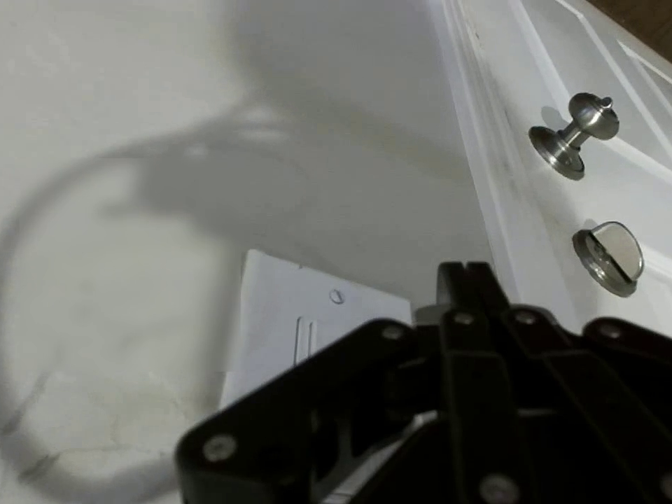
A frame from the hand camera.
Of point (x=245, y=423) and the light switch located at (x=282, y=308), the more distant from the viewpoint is the light switch located at (x=282, y=308).
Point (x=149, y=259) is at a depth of 7.7 in.
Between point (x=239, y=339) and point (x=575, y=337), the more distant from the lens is point (x=239, y=339).
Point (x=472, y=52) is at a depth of 19.5 in.
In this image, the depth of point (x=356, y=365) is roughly 4.3 in.
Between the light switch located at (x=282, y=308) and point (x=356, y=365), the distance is 3.9 in.
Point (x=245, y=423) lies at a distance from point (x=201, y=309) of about 4.1 in.
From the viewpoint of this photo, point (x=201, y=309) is 7.5 in away.
